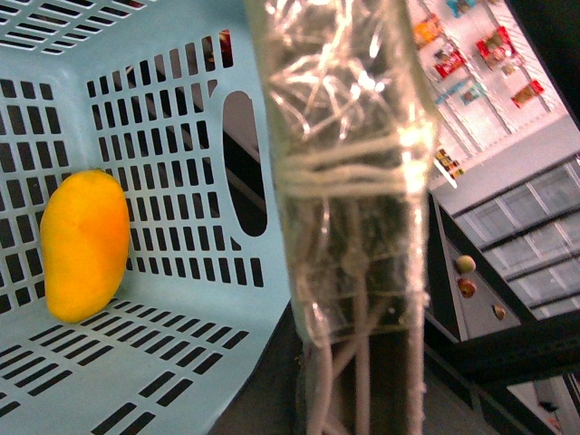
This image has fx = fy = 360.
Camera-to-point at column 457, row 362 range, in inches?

About 34.4 inches.

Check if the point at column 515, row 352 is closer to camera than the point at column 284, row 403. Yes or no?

No.

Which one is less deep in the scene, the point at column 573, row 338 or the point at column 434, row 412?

The point at column 434, row 412.

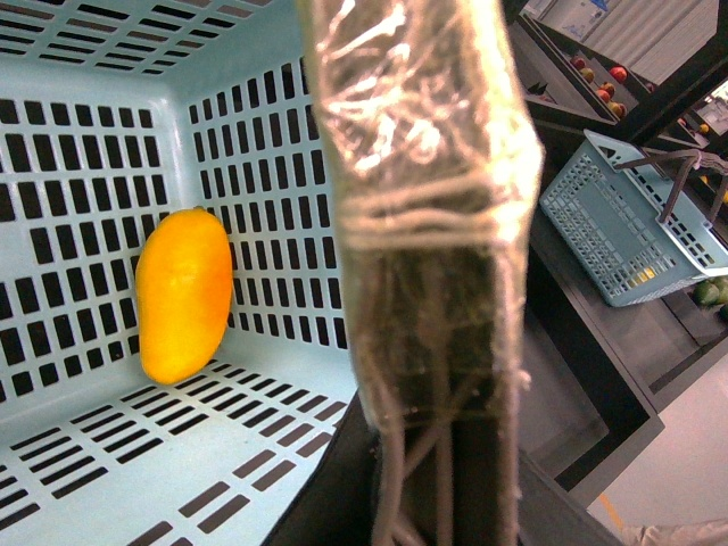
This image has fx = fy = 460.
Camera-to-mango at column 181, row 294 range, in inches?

About 11.4 inches.

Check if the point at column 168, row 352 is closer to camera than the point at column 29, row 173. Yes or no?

No.

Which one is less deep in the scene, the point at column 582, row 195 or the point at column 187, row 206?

The point at column 187, row 206.

